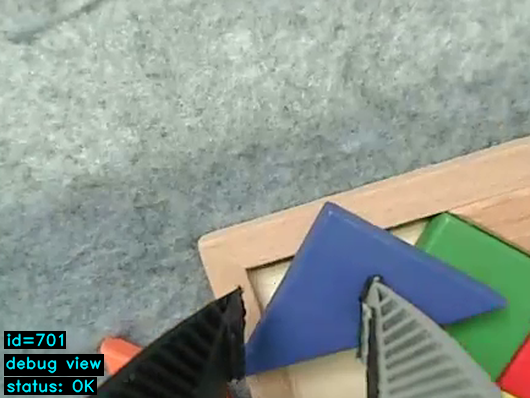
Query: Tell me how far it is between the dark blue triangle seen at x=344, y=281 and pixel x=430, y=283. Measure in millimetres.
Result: Estimated: 19 mm.
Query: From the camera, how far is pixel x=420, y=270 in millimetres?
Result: About 122 mm.
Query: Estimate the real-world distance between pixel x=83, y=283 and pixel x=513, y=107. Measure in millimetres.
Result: It's about 115 mm.
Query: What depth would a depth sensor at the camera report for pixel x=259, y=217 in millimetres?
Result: Its depth is about 138 mm.
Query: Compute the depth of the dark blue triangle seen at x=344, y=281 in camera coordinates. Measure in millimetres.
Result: 127 mm from the camera.
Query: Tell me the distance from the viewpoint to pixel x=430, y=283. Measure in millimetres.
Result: Looks like 123 mm.
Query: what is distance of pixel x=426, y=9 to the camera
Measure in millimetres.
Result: Somewhere near 127 mm.
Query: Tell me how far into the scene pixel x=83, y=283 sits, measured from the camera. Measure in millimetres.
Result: Pixel x=83, y=283 sits about 144 mm away.
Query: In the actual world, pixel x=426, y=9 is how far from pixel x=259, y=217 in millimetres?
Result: I'd say 62 mm.
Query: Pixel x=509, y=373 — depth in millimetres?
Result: Looks like 135 mm.
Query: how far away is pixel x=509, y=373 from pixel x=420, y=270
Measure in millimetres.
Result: Straight line: 40 mm.
